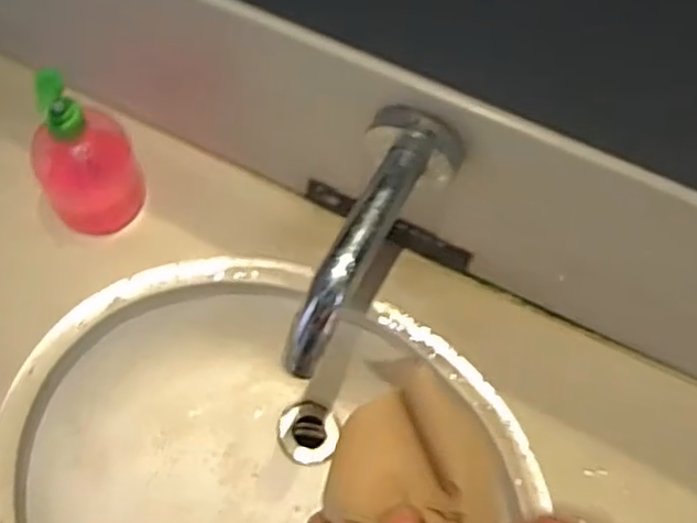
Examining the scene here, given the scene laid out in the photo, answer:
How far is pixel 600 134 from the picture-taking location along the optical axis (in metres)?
0.54

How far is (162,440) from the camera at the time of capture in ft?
2.24

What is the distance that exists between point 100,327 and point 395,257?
0.850 feet

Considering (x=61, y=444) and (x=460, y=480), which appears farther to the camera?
(x=61, y=444)

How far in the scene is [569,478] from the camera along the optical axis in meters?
0.59

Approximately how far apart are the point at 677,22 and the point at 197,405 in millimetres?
501

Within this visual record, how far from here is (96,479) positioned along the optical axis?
2.067ft

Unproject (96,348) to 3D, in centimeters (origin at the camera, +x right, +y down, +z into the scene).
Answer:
(-22.8, 7.9, 63.8)

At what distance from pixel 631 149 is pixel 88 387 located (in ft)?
1.55

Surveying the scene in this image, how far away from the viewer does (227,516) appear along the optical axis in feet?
2.23

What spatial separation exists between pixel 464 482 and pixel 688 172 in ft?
0.91

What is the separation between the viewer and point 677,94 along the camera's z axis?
1.684ft

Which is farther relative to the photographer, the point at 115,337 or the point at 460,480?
the point at 115,337

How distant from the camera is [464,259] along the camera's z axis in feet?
2.05

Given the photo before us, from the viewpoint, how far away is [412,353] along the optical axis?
63.2 centimetres

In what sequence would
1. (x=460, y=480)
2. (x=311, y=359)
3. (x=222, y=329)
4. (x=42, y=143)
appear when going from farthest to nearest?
(x=222, y=329)
(x=42, y=143)
(x=311, y=359)
(x=460, y=480)

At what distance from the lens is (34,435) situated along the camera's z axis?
0.58 meters

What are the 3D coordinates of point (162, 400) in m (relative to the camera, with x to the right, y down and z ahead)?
(-0.180, 0.133, 0.686)

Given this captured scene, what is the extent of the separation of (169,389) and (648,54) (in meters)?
0.48

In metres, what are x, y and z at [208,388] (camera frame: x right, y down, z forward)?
(-0.140, 0.126, 0.714)

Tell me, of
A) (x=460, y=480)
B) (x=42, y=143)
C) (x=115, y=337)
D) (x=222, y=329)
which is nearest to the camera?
(x=460, y=480)

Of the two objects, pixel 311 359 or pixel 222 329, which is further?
pixel 222 329

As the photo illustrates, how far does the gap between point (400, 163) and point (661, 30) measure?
0.18 metres
